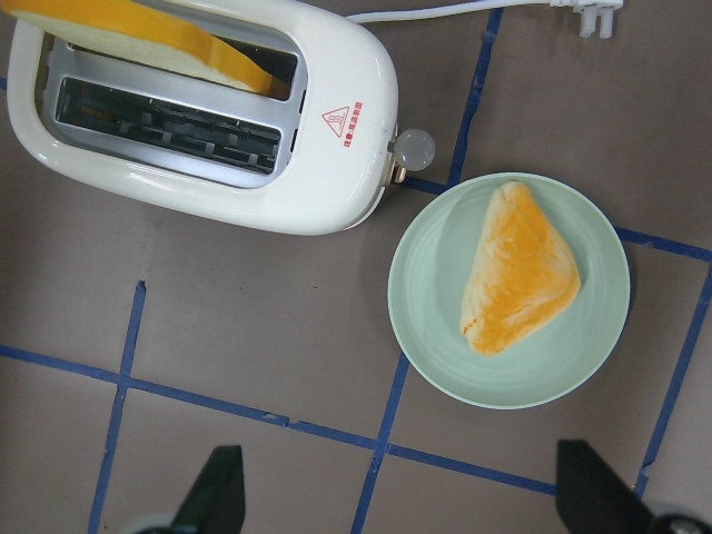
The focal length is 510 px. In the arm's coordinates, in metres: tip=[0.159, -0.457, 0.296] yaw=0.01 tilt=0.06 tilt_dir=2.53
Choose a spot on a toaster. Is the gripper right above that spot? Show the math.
Toaster: at (303, 164)
Where the gripper would land: (389, 318)
Error right in the picture ≈ -0.048 m
Error up in the picture ≈ 0.109 m
Picture right, in the arm's axes = (cos(yaw), sin(yaw)) = (cos(0.01), sin(0.01)) = (1.000, 0.010)
Picture up, in the arm's axes = (-sin(yaw), cos(yaw)) = (-0.010, 1.000)
Move = error right · picture right + error up · picture up = -0.048 · (1.000, 0.010) + 0.109 · (-0.010, 1.000) = (-0.049, 0.109) m
Target = tip + move = (0.159, -0.457) + (-0.049, 0.109) = (0.110, -0.348) m
Length of the move = √((-0.049)² + 0.109²) = 0.120 m
Lined up (within 0.02 m)? 0.120 ≥ 0.02, so no
